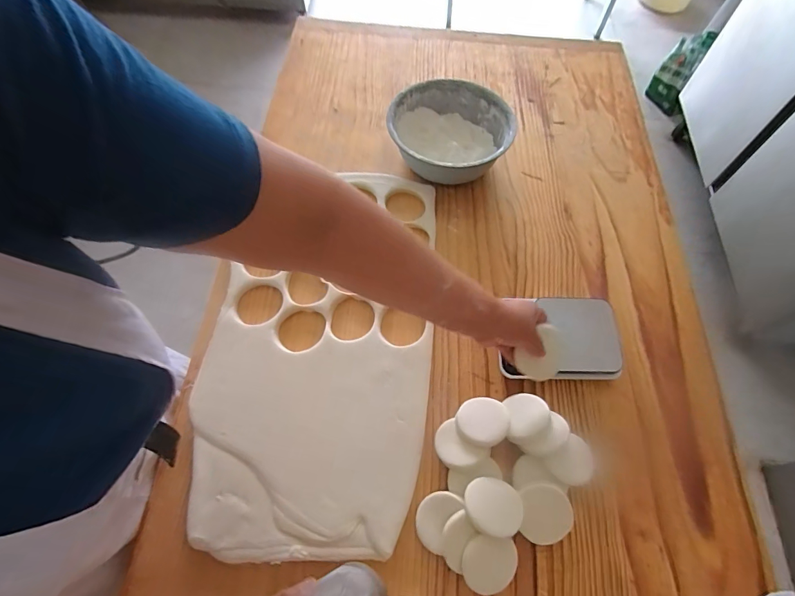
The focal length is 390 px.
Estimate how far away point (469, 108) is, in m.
0.669
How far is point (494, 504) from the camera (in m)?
0.469
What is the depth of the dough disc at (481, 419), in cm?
51.1
